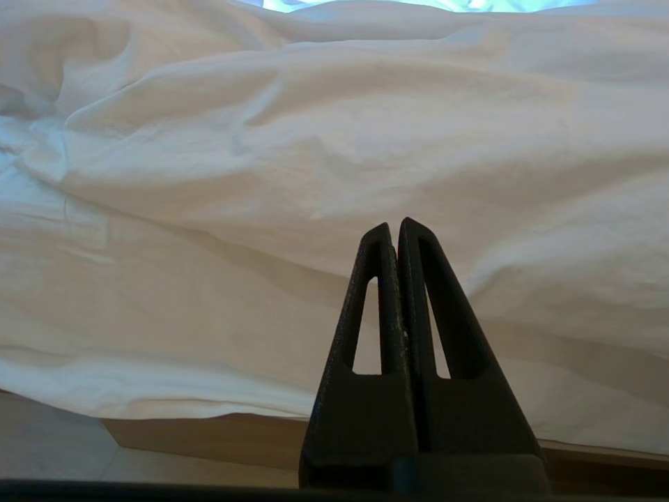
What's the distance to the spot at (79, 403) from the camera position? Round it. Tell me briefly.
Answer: The spot at (79, 403) appears at a camera distance of 21 inches.
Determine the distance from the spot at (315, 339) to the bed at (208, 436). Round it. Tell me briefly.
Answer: The distance of the spot at (315, 339) from the bed at (208, 436) is about 14 inches.
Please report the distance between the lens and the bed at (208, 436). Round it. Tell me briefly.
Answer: The bed at (208, 436) lies at roughly 27 inches from the camera.
